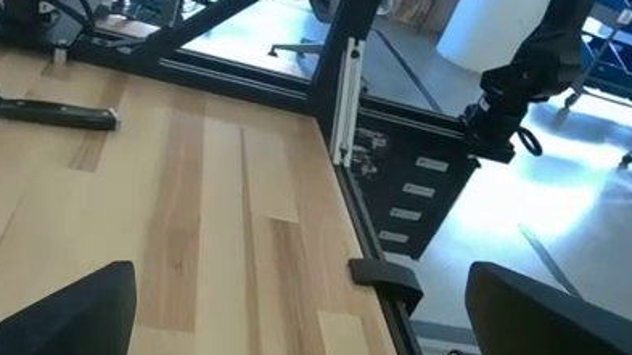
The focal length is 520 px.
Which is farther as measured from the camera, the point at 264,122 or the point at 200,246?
the point at 264,122

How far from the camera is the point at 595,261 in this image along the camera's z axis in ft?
8.164

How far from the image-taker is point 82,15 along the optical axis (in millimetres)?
573

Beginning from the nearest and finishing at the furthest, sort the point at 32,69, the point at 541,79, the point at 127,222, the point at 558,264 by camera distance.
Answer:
1. the point at 127,222
2. the point at 32,69
3. the point at 541,79
4. the point at 558,264

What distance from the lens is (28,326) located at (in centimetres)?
6.9

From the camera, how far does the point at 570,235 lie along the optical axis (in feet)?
8.626

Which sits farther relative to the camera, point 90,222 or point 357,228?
point 357,228

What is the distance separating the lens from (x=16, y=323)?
0.069 m

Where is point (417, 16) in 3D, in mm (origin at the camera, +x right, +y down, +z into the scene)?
(938, -1513, 5075)

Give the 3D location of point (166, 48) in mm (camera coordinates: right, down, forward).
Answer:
(-174, -149, 594)

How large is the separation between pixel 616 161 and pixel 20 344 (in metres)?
4.381

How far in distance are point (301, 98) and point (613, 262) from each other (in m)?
2.394

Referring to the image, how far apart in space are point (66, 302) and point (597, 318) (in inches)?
3.22

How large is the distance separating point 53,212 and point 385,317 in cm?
25.5

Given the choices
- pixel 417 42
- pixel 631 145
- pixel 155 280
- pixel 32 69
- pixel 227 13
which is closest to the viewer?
pixel 155 280

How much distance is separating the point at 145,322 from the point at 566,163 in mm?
3645

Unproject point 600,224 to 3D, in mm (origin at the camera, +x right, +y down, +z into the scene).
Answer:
(1481, 247, 2869)

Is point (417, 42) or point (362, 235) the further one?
point (417, 42)

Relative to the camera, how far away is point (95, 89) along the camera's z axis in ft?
1.747

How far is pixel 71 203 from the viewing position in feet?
1.227

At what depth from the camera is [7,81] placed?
0.488m

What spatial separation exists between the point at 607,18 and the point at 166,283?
4.317 m

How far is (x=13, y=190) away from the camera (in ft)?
1.193
